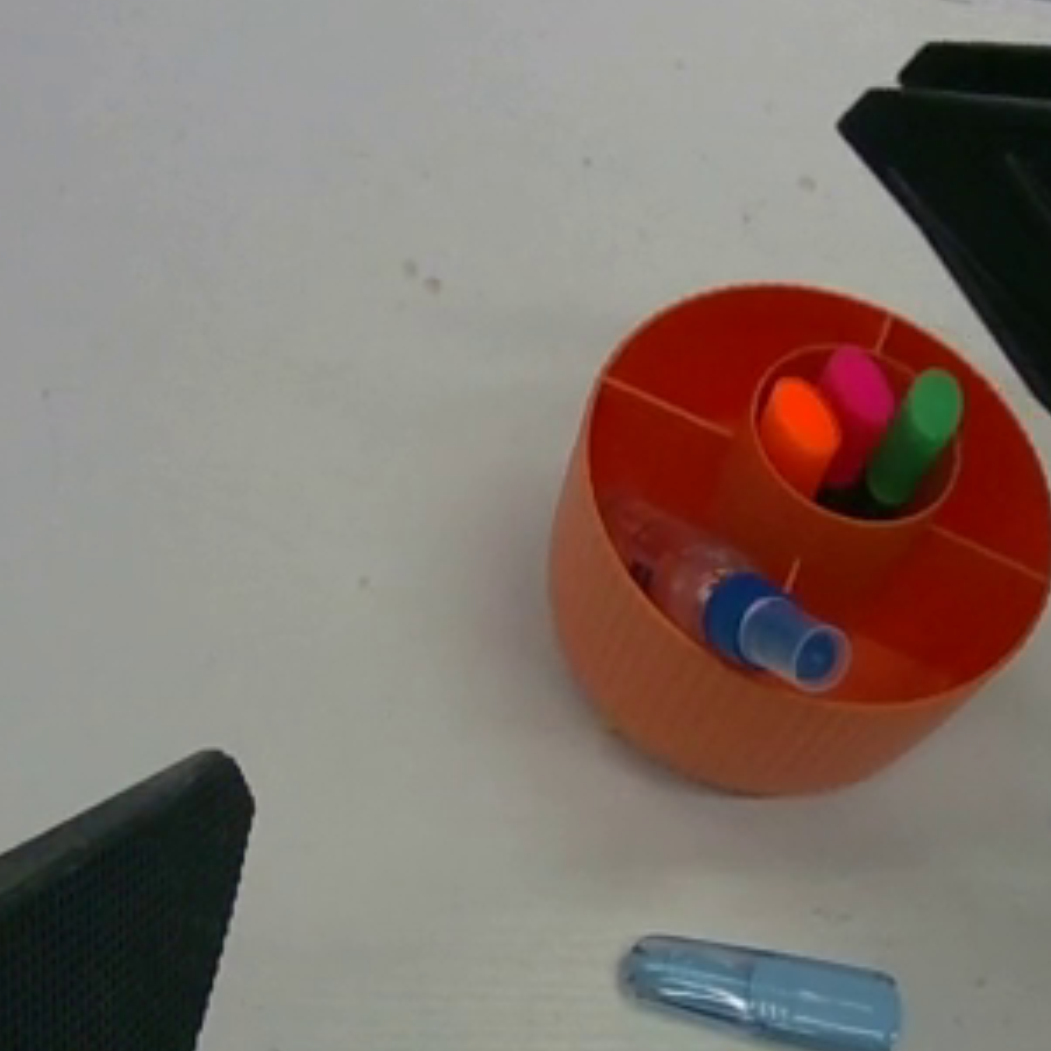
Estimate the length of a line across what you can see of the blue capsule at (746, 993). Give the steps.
Actual size ≈ 8.7 cm
Edges: (619, 968), (899, 1024)
Apparent size = √((899 − 619)² + (1024 − 968)²) = 286 px
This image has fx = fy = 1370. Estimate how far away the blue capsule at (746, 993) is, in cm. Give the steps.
Depth = focal length × actual size ÷ apparent size = 1370 × 8.7 ÷ 286 = 41.7 cm
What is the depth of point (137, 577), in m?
0.432
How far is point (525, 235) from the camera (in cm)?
54.2
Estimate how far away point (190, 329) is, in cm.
48.1
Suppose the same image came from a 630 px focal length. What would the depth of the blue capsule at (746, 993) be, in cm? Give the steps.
Depth = focal length × actual size ÷ apparent size = 630 × 8.7 ÷ 286 = 19.2 cm
